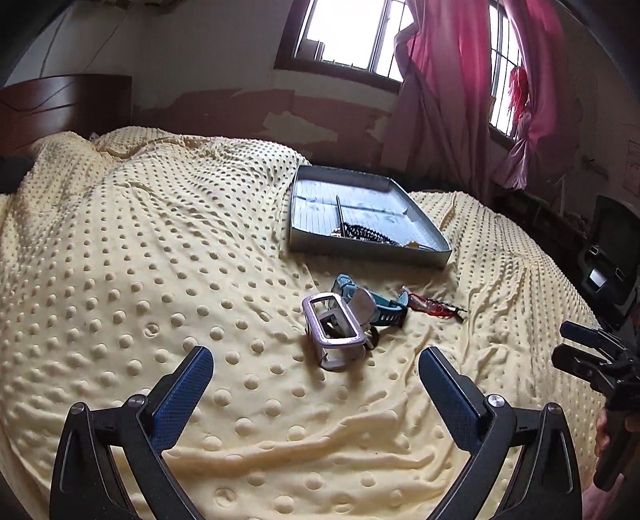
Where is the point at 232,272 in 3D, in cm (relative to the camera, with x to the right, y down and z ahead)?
(-7.9, -0.6, 22.5)

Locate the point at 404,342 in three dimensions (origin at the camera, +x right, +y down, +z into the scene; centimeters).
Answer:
(8.1, 5.9, 21.2)

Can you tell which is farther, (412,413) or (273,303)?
(273,303)

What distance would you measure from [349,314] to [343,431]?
3.48 inches

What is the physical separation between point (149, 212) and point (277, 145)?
444 mm

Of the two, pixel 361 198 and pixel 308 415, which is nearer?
pixel 308 415

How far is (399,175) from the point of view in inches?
43.81

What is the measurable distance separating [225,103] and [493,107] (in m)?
1.55

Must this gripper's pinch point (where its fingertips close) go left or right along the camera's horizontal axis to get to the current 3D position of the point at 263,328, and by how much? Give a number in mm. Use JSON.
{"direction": "left", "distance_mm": 40}

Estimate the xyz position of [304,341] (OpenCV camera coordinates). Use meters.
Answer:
(-0.009, 0.048, 0.188)

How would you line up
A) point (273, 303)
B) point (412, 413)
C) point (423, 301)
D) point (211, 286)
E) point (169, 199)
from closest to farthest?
point (412, 413) < point (211, 286) < point (273, 303) < point (423, 301) < point (169, 199)

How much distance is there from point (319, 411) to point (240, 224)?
0.846 ft

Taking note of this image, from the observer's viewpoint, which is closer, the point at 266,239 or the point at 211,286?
the point at 211,286

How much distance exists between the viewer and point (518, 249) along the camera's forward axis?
0.48 m

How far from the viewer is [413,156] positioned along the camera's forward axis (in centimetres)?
108.4

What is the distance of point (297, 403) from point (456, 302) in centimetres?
26.1

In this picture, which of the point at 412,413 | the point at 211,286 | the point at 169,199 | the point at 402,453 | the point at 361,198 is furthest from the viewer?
the point at 361,198

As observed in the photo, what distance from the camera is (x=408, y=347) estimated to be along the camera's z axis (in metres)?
0.20

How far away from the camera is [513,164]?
100.6 cm

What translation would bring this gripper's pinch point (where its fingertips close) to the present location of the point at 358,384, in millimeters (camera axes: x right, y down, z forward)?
(30, 41, 33)

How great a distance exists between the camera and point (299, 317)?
21.4cm

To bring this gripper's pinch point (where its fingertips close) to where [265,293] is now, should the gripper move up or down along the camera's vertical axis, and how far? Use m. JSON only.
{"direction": "up", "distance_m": 0.022}

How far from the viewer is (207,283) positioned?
0.19m

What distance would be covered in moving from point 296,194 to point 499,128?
5.004 feet

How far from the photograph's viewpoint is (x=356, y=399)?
15.2 centimetres

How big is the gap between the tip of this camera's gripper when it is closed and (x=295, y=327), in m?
0.07

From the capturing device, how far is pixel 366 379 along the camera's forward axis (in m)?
0.17
